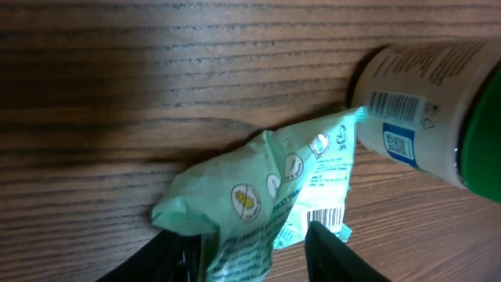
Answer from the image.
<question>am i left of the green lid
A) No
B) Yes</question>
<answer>B)</answer>
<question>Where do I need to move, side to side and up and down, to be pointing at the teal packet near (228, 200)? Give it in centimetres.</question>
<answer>left by 0.7 cm; up by 1.1 cm</answer>
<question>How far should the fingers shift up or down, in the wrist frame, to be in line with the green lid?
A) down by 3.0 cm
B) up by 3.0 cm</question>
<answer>B)</answer>
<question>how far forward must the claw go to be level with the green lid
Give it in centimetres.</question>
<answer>0.8 cm</answer>
